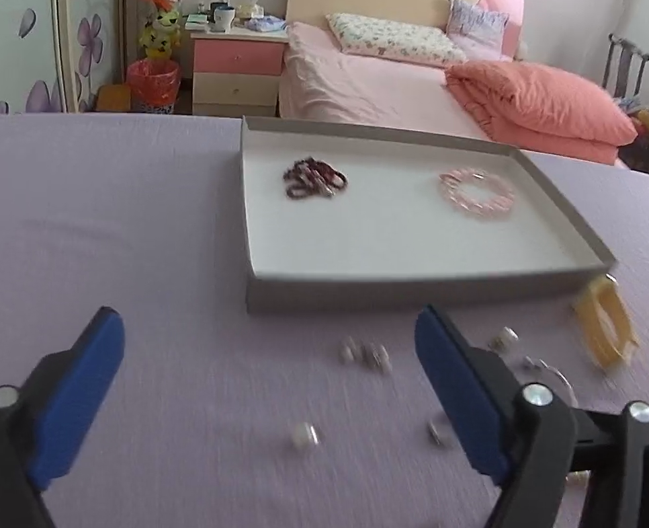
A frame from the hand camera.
I'd like the distance from the camera to pixel <365, 150>. (Unit: inches) Just the number.
Answer:
16.2
What's the distance to pixel <252, 333> from the camera position? (Unit: inches) Just the number.
Answer:
9.5
Pixel <332, 519> — depth? (Unit: inches) Just the number.
Answer:
6.8
